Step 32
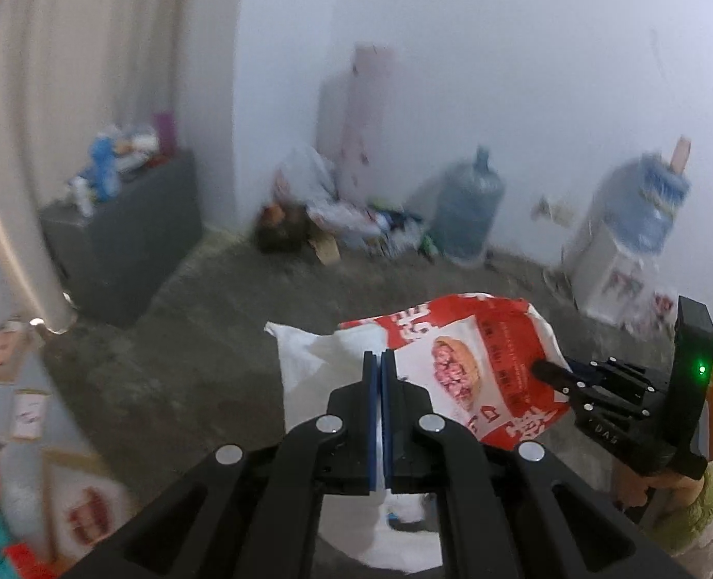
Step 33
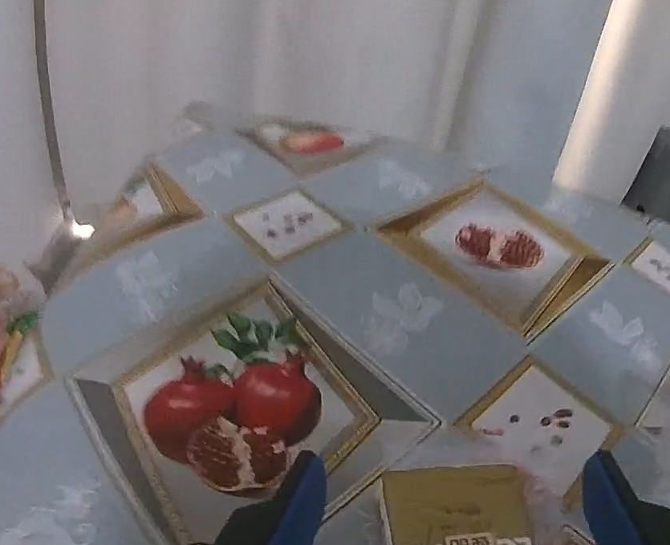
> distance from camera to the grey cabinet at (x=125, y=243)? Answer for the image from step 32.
approx. 720 millimetres
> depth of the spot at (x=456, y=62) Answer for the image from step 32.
approx. 979 millimetres
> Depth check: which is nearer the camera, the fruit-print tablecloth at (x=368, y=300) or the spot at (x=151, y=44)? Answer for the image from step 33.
the fruit-print tablecloth at (x=368, y=300)
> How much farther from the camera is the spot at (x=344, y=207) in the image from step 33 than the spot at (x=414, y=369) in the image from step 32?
132 millimetres
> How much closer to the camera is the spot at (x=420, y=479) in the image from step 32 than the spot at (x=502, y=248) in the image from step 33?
248 millimetres
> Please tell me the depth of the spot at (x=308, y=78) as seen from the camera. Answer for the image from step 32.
approx. 1155 millimetres
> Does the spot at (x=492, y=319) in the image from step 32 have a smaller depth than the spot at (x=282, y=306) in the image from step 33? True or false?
true
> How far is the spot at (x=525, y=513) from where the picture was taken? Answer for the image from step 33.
approx. 144 millimetres
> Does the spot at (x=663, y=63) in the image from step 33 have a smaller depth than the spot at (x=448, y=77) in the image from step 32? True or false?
true
